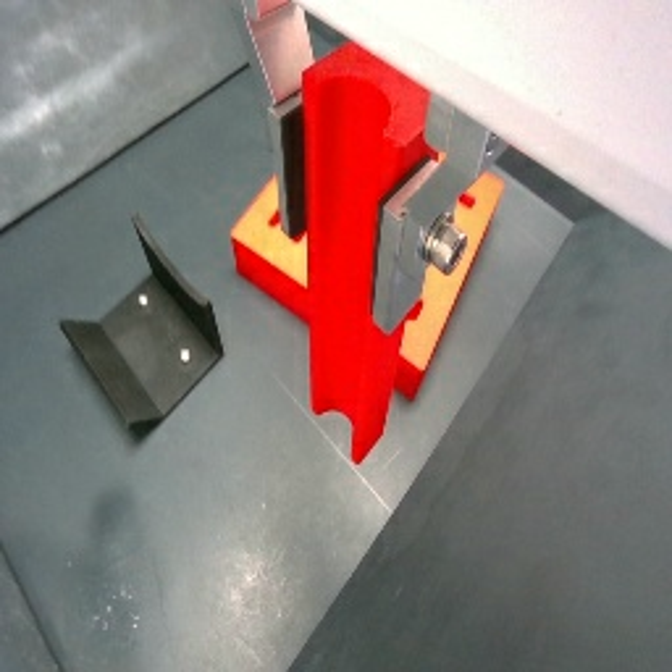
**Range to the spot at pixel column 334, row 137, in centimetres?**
~13.0 centimetres

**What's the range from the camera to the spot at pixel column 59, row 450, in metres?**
~0.386 metres

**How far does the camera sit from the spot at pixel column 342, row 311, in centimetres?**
~17.3 centimetres

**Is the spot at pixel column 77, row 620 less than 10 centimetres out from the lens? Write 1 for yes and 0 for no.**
0

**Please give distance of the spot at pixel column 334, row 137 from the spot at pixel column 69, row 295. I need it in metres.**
~0.440 metres

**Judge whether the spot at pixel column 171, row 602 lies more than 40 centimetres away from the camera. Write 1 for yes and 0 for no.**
0

